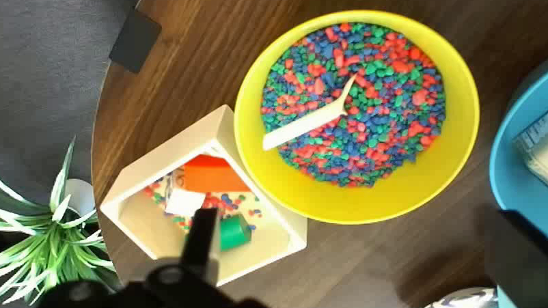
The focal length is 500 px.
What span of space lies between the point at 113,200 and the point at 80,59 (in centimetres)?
81.2

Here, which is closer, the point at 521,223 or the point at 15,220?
the point at 521,223

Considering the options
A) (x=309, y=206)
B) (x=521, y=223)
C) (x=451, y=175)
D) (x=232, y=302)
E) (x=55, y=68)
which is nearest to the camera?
(x=232, y=302)

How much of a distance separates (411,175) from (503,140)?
0.081 metres

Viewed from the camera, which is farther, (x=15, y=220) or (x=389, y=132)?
(x=15, y=220)

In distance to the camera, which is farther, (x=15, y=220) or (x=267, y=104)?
(x=15, y=220)

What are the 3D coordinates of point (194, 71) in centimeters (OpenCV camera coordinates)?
(-6.8, -7.0, 42.9)

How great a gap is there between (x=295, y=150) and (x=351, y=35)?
0.103 m

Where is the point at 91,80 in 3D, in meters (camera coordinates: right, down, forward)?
(-0.426, -0.171, 1.168)

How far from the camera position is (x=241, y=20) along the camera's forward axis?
403 mm

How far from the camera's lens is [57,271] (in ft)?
3.756

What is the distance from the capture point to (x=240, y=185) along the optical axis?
17.52 inches

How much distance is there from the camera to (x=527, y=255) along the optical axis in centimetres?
13.7

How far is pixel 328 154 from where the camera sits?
0.400 meters

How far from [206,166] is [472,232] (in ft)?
0.891

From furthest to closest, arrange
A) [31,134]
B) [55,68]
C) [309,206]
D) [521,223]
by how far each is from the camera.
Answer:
[31,134] > [55,68] > [309,206] > [521,223]

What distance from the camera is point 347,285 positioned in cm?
54.9

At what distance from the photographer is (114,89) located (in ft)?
1.457

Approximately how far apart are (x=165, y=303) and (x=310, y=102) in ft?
0.958

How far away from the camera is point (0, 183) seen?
124.4cm

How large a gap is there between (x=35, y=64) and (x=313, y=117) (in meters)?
1.017

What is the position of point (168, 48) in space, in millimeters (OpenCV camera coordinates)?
(-88, -88, 420)

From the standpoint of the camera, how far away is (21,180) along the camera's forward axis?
1.335 metres
